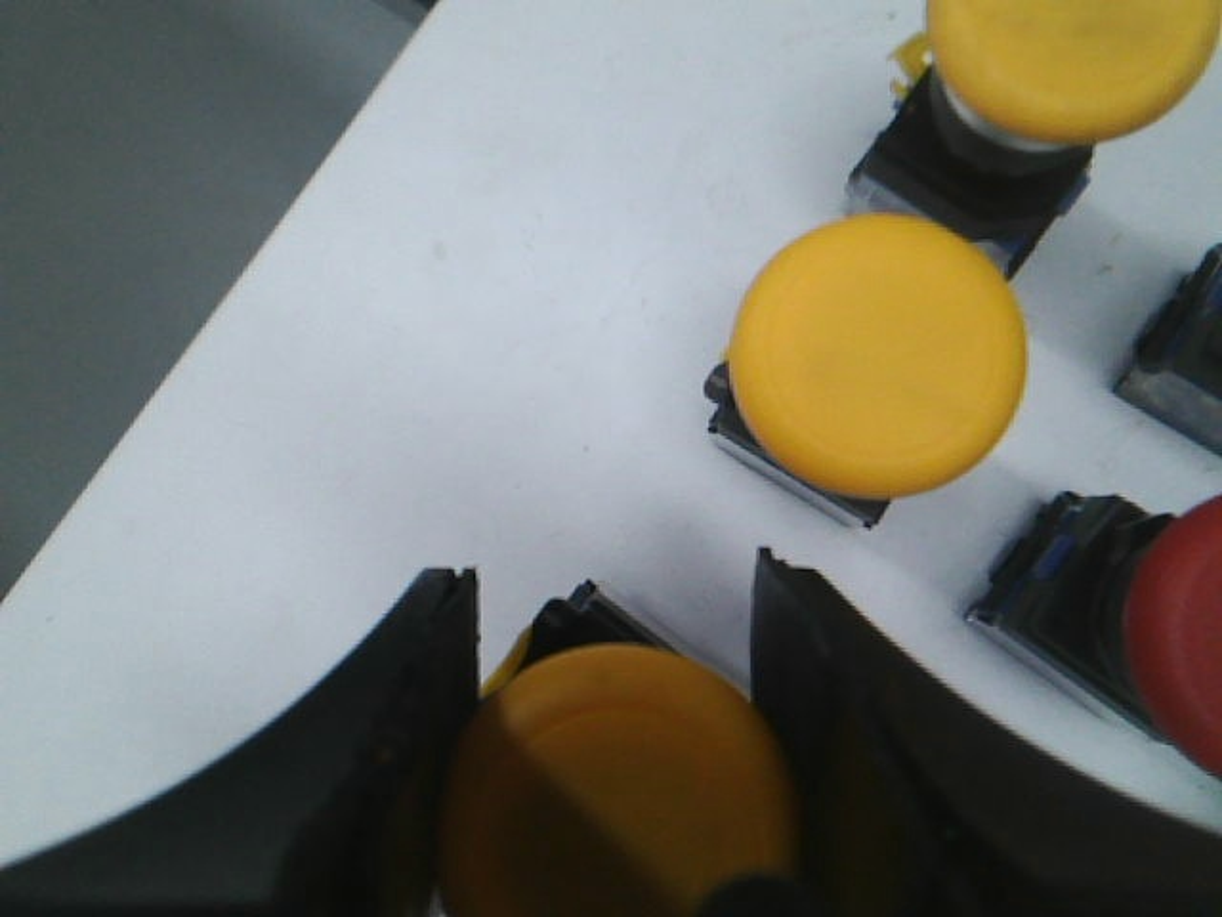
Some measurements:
1. To tow the red button at <1173, 612> over to the yellow button at <881, 339>, which way should the robot drag it, left or right?
left
2. Cutting the print down the middle and keeping only the left piece, would you still have most of the yellow button at <881, 339>?
no
3. Should the camera pan right to bring the red button at <1173, 612> to the centre of the shot?
yes
4. Scanning the photo from top to bottom, which of the red button at <1173, 612> or the yellow button at <881, 339> would you reach last?
the red button
